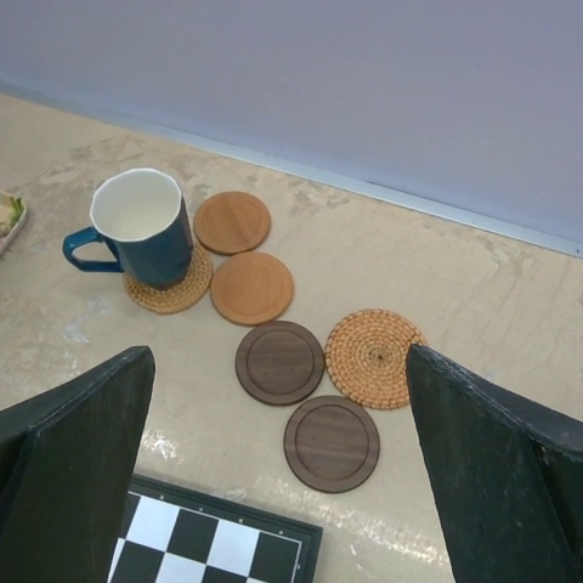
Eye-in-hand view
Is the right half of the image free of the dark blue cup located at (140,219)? yes
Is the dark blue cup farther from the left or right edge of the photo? right
